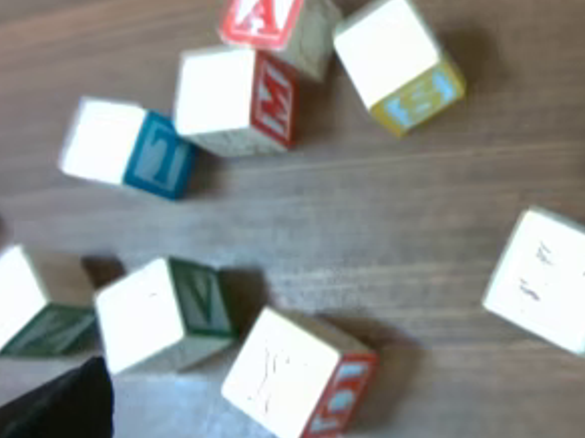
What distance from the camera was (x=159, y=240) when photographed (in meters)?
0.27

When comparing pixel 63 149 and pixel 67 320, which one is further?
pixel 63 149

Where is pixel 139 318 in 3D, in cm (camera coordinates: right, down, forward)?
(-4.8, 3.2, 23.1)

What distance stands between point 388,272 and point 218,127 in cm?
7.8

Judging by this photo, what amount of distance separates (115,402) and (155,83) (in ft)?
0.43

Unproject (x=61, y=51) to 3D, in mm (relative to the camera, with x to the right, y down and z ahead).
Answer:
(-107, -81, 332)

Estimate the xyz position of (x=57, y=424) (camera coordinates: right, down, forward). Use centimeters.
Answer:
(-2.8, 2.5, 9.1)

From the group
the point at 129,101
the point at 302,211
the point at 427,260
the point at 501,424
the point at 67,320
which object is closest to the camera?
the point at 501,424

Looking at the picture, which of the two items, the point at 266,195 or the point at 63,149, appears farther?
the point at 63,149

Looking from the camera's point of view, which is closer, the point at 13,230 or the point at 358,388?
the point at 358,388

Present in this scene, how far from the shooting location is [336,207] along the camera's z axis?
239 millimetres

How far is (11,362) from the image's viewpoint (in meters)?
0.30

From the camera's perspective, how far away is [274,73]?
0.24 meters

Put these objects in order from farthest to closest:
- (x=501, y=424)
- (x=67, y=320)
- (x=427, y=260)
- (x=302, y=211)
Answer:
(x=67, y=320)
(x=302, y=211)
(x=427, y=260)
(x=501, y=424)

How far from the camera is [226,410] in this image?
0.24 metres

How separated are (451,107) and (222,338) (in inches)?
4.46

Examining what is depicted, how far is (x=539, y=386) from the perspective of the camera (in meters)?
0.19

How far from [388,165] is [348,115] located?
2.7cm

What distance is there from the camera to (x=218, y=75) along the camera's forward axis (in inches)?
9.39

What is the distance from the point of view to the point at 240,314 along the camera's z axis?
9.78 inches

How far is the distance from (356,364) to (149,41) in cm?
18.0

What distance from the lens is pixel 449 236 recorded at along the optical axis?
0.705 ft

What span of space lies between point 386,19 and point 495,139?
0.06m
